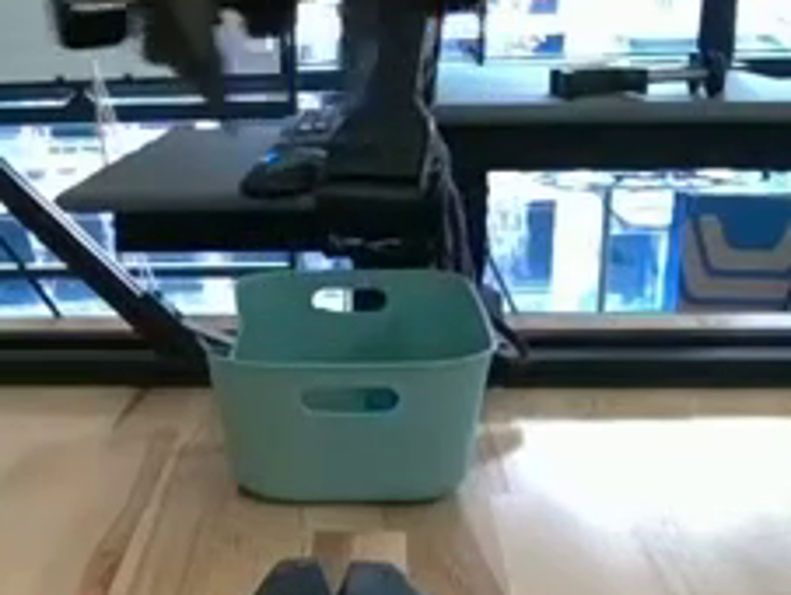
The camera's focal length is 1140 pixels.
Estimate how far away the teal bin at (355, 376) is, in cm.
56.8
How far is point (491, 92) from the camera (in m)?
1.171
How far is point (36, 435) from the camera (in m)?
0.700
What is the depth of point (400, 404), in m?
0.556
